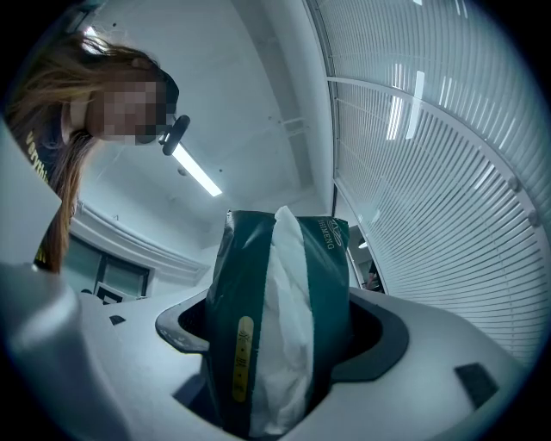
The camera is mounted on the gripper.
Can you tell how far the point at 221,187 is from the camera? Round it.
262 centimeters
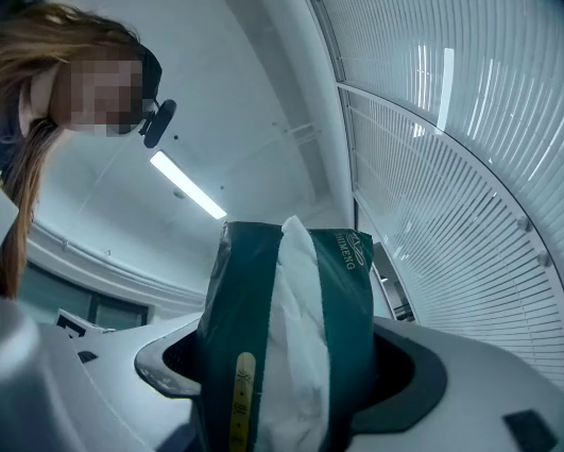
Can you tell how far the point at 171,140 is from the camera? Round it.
177 centimeters
